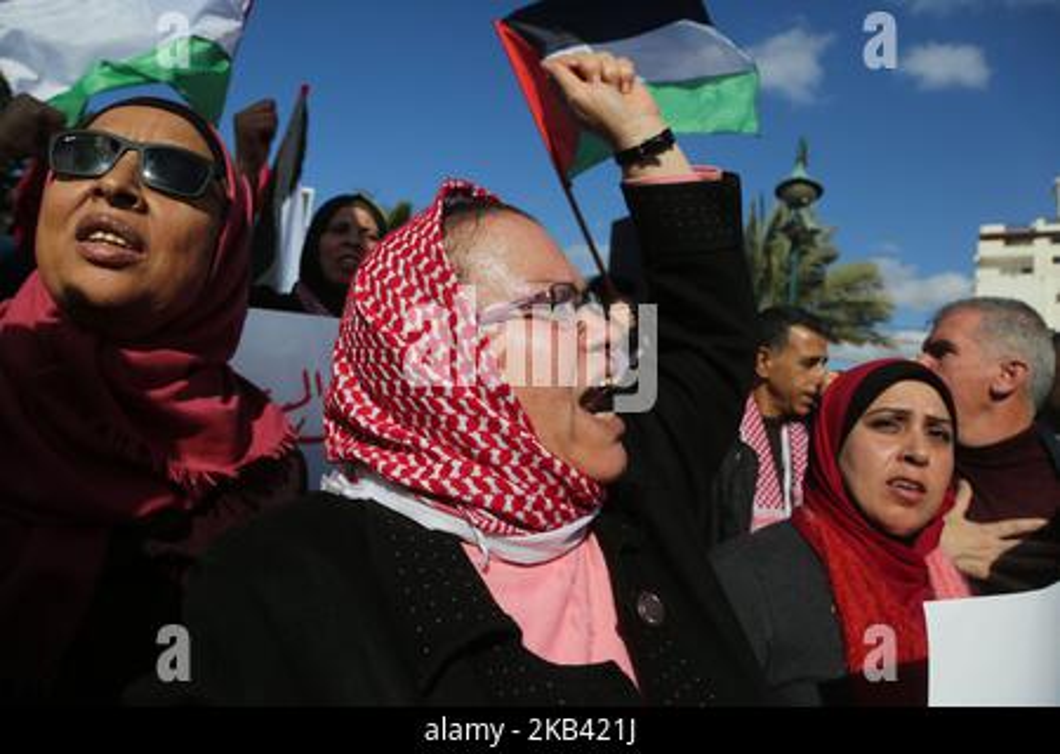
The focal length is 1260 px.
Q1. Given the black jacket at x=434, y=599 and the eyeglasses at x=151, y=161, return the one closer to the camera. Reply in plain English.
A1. Going with the black jacket.

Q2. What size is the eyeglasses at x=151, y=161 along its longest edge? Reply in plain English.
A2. It's about 15.6 cm long.

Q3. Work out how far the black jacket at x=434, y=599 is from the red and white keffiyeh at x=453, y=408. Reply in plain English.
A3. Somewhere around 15.3 cm.

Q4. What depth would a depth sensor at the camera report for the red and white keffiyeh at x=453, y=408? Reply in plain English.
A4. Estimated at 100.4 cm.

